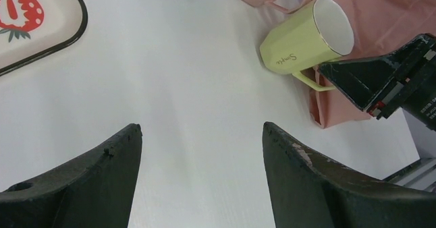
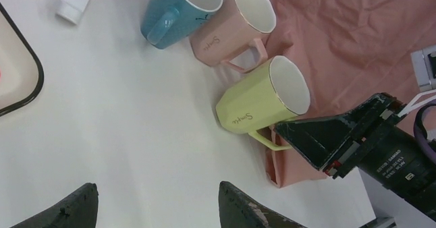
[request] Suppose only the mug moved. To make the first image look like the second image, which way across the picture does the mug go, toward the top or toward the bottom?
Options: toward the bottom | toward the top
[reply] toward the bottom
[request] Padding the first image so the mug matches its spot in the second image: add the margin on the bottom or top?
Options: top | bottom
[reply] top
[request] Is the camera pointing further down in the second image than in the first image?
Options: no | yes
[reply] no
